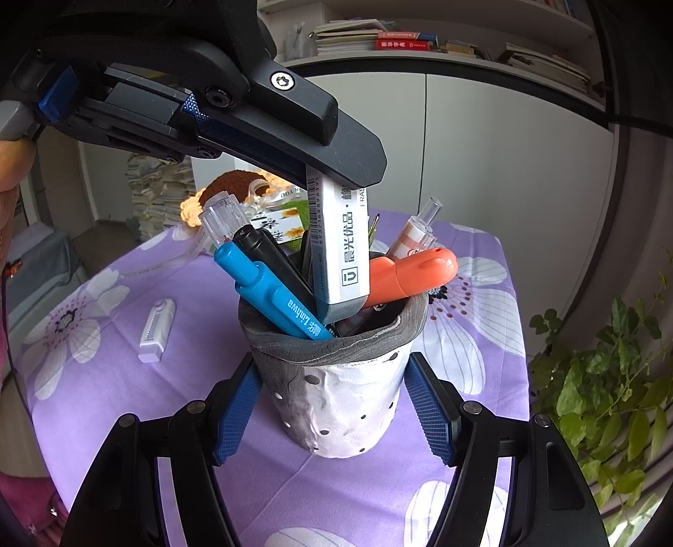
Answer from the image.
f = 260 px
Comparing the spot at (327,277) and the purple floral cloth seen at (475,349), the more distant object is the purple floral cloth seen at (475,349).
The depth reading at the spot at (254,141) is 65mm.
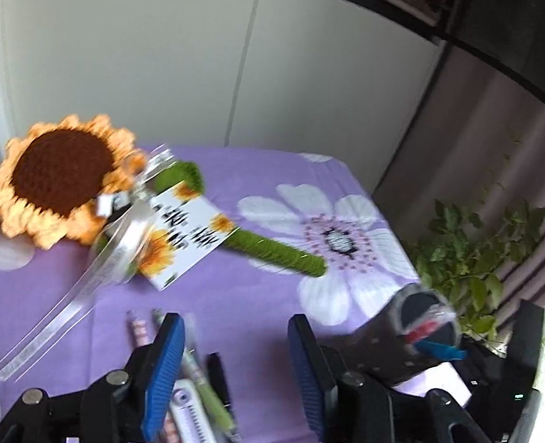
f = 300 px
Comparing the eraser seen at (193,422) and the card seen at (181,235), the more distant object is the card.
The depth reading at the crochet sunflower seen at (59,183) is 246mm.
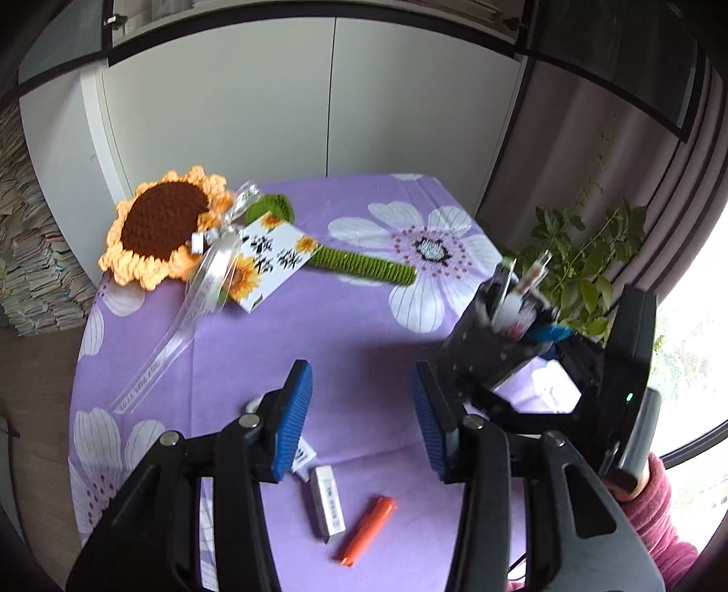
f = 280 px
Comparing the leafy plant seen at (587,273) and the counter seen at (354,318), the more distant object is the leafy plant.
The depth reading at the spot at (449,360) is 220mm.
